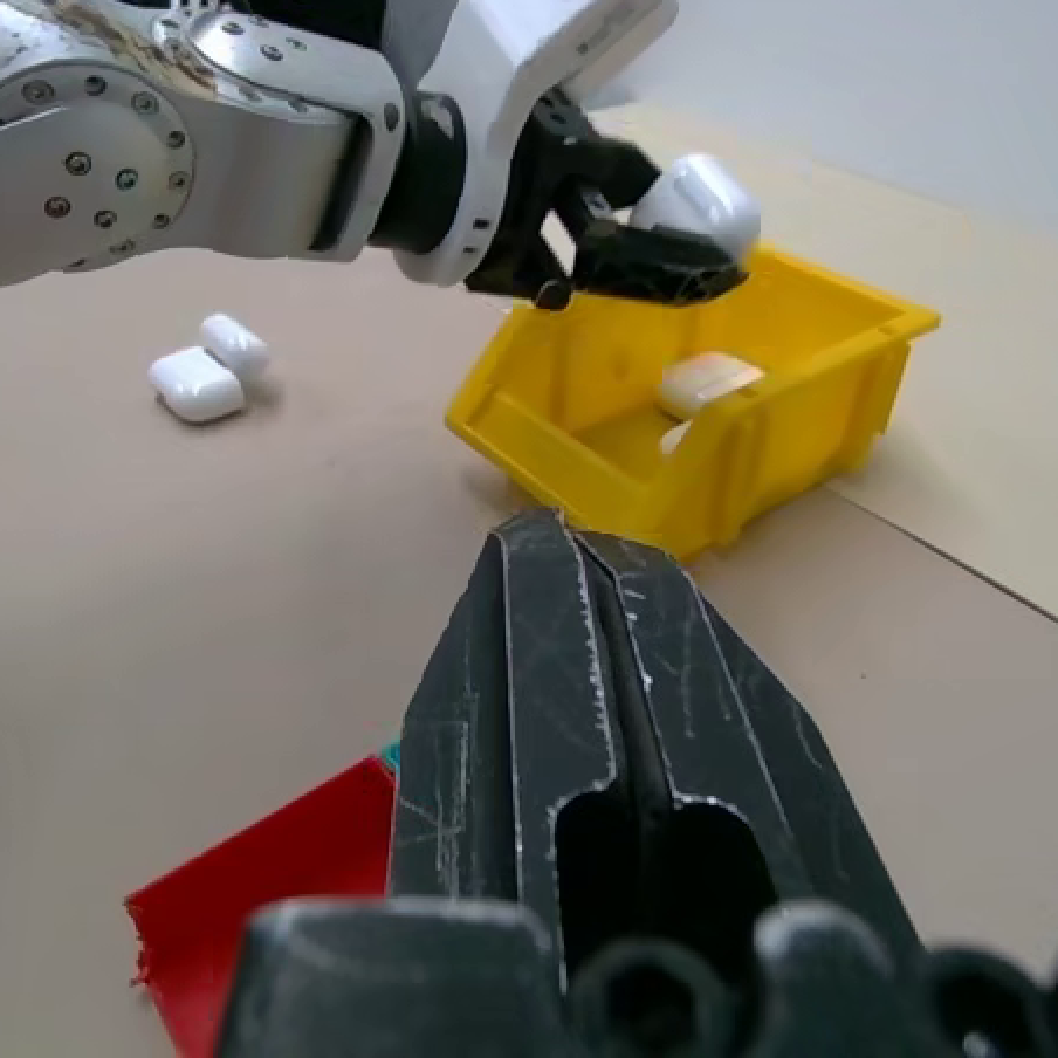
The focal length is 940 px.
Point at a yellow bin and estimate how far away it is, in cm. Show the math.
Pixel: (584, 403)
Edges: (509, 321), (862, 460)
Size in pixels = sqrt((862 - 509)^2 + (460 - 321)^2) = 379 px
Actual size: about 16.6 cm
Depth = focal length * actual size / size in pixels = 940 * 16.6 / 379 = 41.2 cm
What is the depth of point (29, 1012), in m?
0.229
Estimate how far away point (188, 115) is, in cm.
23.6
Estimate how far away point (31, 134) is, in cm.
21.5
